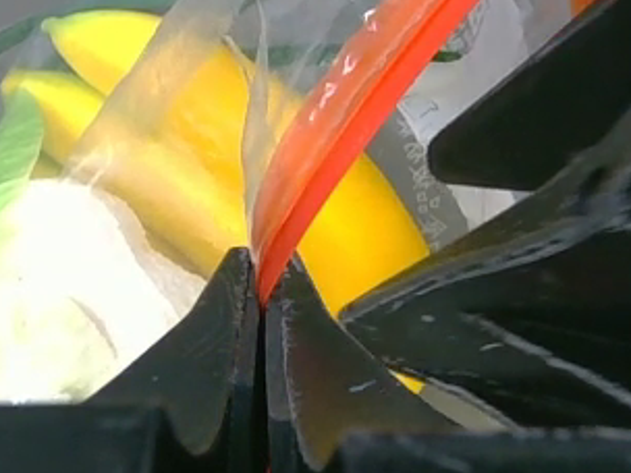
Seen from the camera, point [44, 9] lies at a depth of 34.3 cm.
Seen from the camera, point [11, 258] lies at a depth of 21.8 cm.
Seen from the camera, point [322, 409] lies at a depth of 8.0 cm.
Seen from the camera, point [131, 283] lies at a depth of 22.1 cm.
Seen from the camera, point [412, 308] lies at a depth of 15.5 cm.
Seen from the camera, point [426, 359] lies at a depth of 16.3 cm.
